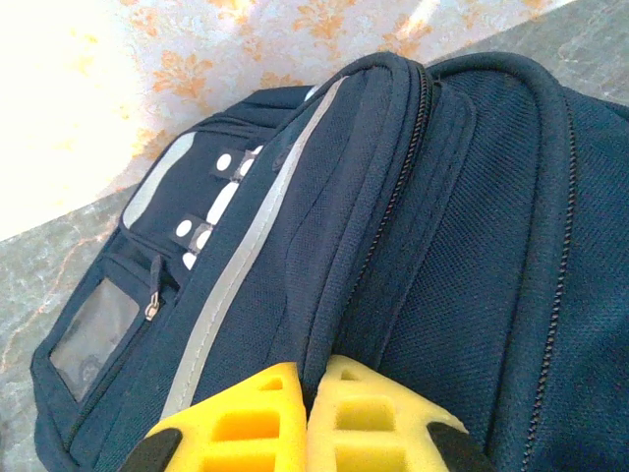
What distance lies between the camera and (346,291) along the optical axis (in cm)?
8.6

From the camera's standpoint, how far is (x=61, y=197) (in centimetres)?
44.5

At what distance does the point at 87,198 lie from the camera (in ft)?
1.502

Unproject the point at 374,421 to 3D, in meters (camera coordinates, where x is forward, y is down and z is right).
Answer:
(0.072, 0.034, 0.012)

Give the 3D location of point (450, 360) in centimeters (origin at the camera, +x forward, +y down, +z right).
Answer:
(8.6, 2.8, 3.1)

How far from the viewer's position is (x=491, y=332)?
8.4 cm

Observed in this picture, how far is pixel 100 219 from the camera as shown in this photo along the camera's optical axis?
17.62 inches

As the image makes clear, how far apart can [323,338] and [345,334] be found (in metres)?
0.010

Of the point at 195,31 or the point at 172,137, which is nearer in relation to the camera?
the point at 195,31

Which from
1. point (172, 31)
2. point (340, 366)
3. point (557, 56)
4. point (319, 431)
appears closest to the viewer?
point (319, 431)

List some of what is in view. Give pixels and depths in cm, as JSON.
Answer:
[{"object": "backpack", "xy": [472, 197], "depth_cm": 10.0}]

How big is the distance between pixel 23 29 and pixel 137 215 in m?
0.161

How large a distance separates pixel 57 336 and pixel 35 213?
0.199 metres

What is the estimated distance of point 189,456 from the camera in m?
0.056

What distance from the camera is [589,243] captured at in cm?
9.1

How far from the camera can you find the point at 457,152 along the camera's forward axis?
0.103 metres

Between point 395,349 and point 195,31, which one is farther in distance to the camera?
point 195,31

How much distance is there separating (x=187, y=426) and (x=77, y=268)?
1.423 ft
